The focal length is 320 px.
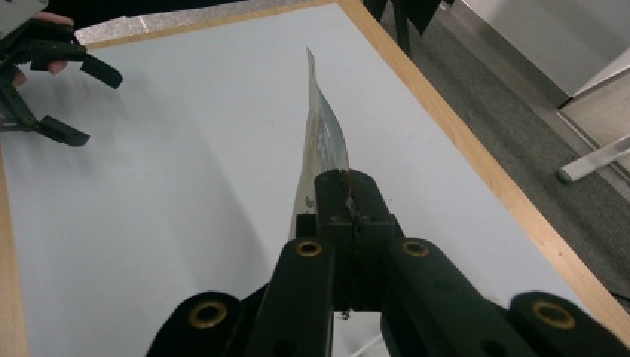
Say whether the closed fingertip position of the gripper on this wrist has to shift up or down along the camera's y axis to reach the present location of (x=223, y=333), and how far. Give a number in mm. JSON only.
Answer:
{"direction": "down", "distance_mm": 19}

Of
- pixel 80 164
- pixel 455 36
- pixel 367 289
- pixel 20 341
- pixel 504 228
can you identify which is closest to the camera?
pixel 367 289

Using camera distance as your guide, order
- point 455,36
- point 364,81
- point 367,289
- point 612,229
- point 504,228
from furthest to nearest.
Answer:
point 455,36 → point 612,229 → point 364,81 → point 504,228 → point 367,289

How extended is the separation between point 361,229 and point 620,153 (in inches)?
68.40

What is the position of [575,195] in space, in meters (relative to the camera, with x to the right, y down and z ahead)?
(1.000, 0.067, 1.227)

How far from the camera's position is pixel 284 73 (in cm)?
46.0

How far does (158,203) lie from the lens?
13.57 inches

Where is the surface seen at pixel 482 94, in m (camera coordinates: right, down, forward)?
(0.747, -0.372, 1.431)

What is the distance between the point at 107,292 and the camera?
299 millimetres

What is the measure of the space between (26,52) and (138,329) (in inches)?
11.24

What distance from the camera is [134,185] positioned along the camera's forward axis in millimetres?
350

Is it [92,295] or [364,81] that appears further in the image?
[364,81]

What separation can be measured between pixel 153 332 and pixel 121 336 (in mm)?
27

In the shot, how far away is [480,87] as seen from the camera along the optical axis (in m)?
1.450

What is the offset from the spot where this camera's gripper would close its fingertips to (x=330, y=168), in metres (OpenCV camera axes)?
(-0.002, -0.010, 0.020)

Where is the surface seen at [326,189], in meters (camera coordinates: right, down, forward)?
(0.004, 0.004, 0.102)

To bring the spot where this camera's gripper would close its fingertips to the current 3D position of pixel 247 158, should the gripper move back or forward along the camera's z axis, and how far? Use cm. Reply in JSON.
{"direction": "forward", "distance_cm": 27.3}

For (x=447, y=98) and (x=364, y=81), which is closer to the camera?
(x=364, y=81)

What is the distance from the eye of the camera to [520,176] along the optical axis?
48.76 inches

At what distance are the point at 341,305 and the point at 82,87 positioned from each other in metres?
0.460

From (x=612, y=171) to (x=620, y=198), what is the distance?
126 millimetres

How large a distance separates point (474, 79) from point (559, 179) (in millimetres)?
552

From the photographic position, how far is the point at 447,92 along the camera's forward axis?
140.8cm

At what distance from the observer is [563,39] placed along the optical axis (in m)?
1.336

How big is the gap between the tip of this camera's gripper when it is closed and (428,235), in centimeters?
29.2

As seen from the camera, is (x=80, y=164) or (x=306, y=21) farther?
(x=306, y=21)

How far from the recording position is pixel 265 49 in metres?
0.476
